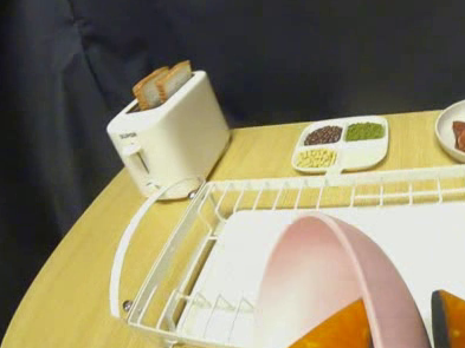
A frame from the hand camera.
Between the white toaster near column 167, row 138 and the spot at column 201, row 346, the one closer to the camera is the spot at column 201, row 346.
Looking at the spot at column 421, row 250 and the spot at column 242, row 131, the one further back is the spot at column 242, row 131.
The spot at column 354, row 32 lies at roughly 64.4 centimeters from the camera.
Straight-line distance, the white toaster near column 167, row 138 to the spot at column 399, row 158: 34.6 centimeters.
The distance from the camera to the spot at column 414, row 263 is 36.3 centimeters.
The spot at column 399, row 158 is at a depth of 53.6 centimeters.
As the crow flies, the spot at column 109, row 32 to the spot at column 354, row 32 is 62.0 centimeters.
